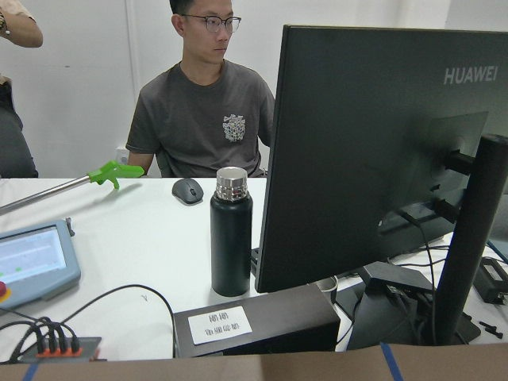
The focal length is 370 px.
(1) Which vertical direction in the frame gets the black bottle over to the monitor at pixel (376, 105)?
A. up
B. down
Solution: A.
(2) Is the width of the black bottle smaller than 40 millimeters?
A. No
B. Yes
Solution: A.
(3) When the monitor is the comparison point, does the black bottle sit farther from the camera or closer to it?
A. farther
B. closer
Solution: A.
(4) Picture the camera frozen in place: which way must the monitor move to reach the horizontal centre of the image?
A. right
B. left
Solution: B.
